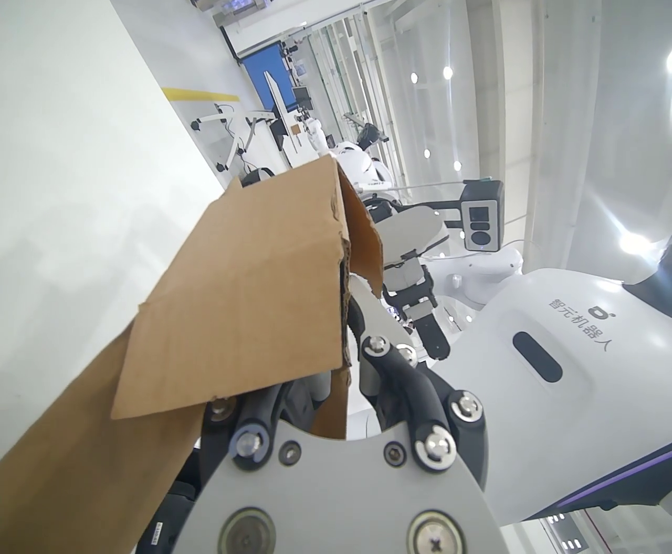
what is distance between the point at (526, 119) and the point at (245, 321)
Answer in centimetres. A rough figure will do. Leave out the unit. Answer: 536
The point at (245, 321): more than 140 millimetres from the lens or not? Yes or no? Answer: No
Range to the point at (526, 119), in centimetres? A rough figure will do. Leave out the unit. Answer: 378
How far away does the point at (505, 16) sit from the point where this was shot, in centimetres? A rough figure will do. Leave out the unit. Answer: 297
